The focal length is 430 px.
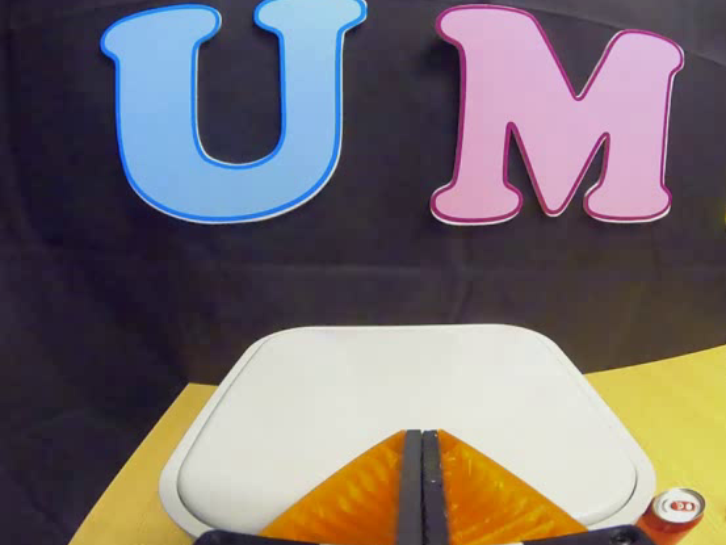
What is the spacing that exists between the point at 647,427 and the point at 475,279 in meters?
0.381

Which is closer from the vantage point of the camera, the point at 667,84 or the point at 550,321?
the point at 667,84

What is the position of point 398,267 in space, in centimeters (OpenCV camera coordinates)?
(4.6, -0.8, 54.6)

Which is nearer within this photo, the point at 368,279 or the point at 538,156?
the point at 538,156

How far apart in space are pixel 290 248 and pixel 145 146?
0.807ft

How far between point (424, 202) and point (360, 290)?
15.9 cm

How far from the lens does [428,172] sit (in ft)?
1.594

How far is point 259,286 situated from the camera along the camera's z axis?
0.560 meters

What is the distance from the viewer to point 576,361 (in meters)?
0.632

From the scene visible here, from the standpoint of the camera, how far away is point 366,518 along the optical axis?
3.82 inches

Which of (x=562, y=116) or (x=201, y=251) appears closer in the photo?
(x=562, y=116)

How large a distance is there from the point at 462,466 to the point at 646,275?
59.3 cm

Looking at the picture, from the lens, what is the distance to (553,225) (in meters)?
0.515

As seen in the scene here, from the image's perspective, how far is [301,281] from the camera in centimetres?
55.7

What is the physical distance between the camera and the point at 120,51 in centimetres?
39.9

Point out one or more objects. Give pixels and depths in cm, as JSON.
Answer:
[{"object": "red aluminium pop can", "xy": [676, 511], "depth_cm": 23.8}]

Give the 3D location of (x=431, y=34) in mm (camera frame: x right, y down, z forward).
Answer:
(71, -312, 409)

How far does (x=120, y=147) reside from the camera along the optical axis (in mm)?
460
